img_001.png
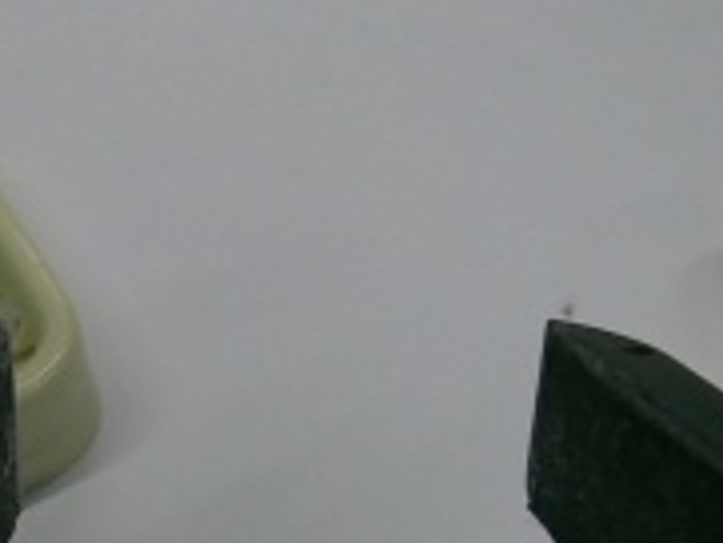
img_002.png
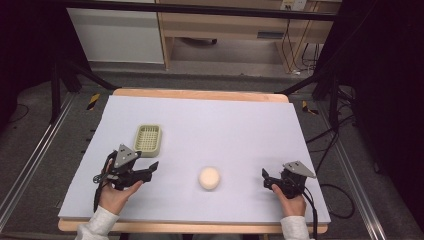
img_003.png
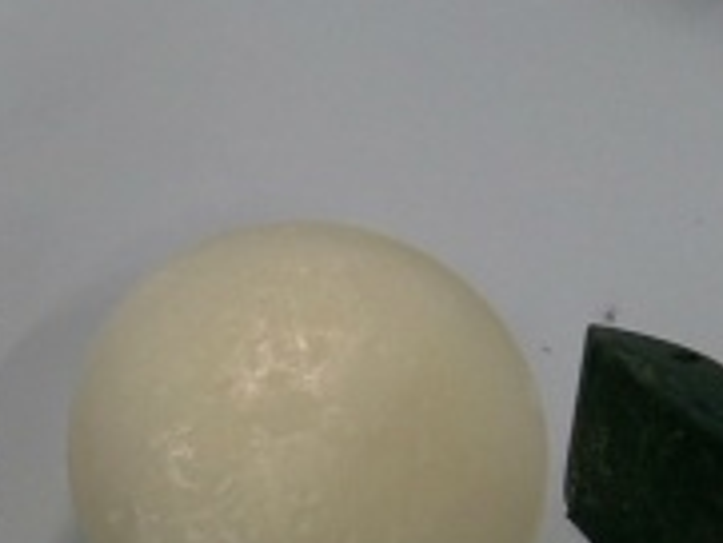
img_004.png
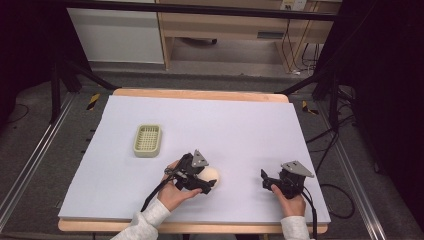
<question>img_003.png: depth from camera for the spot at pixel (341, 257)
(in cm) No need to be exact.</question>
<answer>13 centimeters.</answer>
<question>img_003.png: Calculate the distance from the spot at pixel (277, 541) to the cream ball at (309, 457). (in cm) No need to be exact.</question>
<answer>1 centimeter.</answer>
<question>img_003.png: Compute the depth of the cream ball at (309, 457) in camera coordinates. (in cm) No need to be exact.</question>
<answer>11 centimeters.</answer>
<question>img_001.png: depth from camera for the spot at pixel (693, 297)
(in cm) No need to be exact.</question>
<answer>26 centimeters.</answer>
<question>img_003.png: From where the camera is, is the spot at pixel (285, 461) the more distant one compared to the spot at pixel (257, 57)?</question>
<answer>No.</answer>
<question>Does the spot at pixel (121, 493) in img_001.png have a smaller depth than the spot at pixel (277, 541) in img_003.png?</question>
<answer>No.</answer>
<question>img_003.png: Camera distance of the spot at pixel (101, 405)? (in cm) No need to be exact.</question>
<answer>11 centimeters.</answer>
